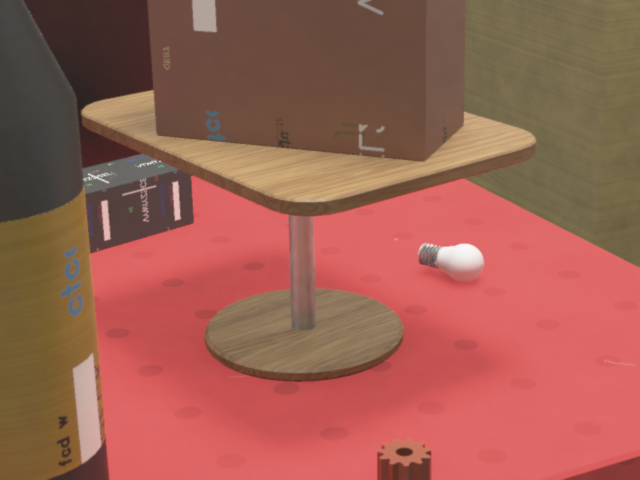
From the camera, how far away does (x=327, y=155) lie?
66.4 cm

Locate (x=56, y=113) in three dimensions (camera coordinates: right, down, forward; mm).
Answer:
(-98, -47, 513)

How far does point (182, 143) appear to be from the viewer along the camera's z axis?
0.69 meters

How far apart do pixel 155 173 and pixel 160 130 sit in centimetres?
21.4

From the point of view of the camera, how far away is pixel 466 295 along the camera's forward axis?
815 mm

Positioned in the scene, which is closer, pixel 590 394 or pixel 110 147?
pixel 590 394

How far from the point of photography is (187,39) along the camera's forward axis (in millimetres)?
676

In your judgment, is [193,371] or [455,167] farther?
[193,371]

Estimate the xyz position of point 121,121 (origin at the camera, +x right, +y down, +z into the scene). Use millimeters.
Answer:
(-105, -62, 728)

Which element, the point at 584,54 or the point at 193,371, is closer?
the point at 193,371

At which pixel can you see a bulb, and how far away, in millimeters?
(453, 260), 823 millimeters

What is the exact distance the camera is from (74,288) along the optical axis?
53.9 cm

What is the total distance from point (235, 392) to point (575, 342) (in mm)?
189

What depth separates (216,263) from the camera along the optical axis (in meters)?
0.87

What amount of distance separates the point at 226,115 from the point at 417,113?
3.91 inches

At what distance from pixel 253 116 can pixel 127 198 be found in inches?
9.61

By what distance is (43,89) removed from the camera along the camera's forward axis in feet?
1.68

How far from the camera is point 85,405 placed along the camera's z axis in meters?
0.56
